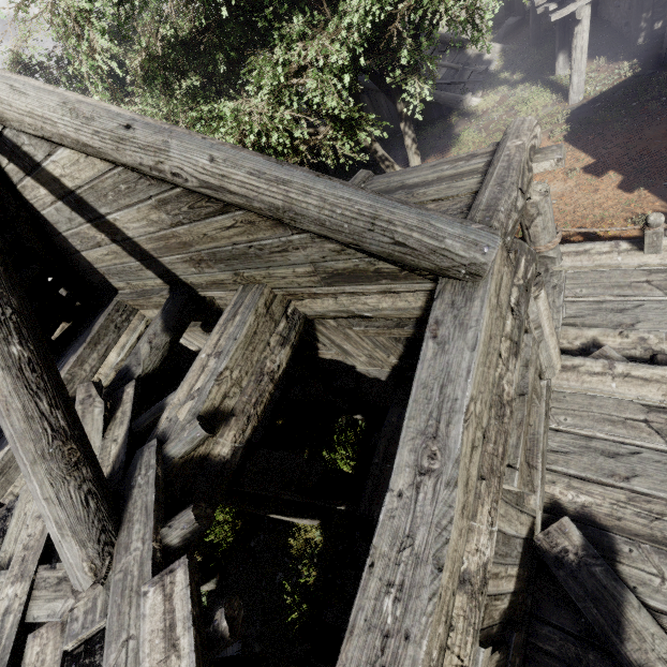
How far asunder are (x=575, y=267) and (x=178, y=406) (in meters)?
6.10

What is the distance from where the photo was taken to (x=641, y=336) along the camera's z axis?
4.66 meters

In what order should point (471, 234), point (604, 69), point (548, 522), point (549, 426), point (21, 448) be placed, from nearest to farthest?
1. point (471, 234)
2. point (21, 448)
3. point (548, 522)
4. point (549, 426)
5. point (604, 69)

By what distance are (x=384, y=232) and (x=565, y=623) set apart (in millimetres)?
4305

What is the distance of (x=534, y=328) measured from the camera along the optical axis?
11.8 feet

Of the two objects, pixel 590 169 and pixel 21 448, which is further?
pixel 590 169

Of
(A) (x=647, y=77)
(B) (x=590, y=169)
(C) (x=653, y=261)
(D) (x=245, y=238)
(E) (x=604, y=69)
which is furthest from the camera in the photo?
(E) (x=604, y=69)

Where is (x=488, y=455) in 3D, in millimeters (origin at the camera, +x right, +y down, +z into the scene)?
(1036, 811, 2277)

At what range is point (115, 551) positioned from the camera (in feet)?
8.63

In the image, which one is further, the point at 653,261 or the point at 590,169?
the point at 590,169

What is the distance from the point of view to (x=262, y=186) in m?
2.55

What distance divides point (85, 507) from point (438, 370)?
9.33 feet

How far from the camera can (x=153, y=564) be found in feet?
7.95

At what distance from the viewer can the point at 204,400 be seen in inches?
135

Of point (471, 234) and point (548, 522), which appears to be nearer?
point (471, 234)

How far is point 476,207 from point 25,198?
18.3 ft

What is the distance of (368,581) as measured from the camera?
187 centimetres

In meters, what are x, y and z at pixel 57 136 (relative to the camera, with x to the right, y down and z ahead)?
(-2.27, -1.62, 2.85)

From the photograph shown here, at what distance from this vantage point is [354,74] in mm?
8318

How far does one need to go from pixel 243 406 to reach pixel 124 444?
1216 mm

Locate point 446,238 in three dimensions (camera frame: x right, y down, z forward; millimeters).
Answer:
(788, -661, 2387)

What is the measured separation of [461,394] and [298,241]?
1897 millimetres

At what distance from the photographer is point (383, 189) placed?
4697 millimetres
